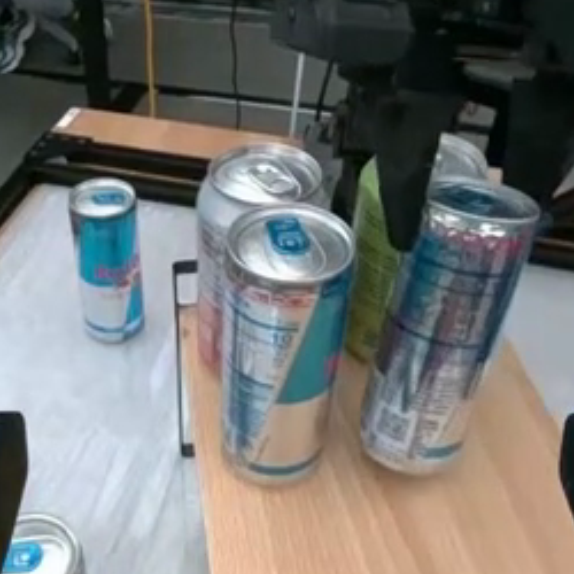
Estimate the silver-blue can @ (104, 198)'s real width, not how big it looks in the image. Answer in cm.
It measures about 4.7 cm.
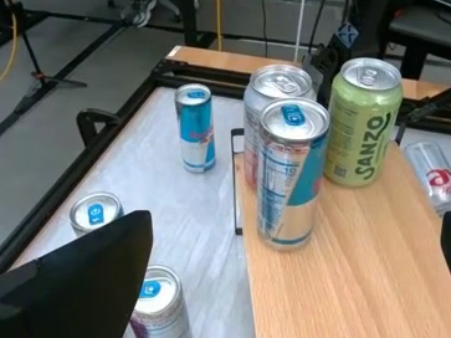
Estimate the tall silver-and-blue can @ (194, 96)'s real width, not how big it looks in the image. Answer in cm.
It measures about 4.9 cm.
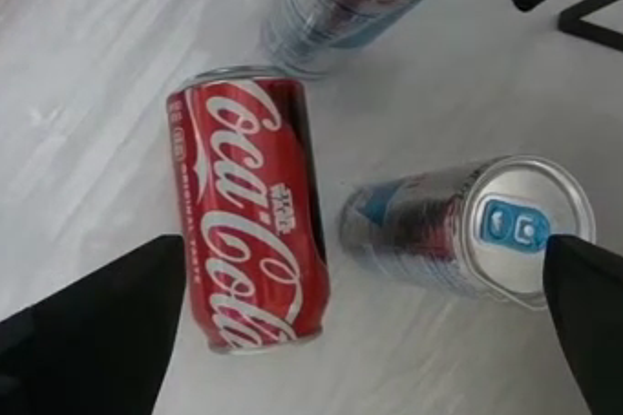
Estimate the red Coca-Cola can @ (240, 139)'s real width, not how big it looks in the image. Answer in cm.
It measures about 6.0 cm.
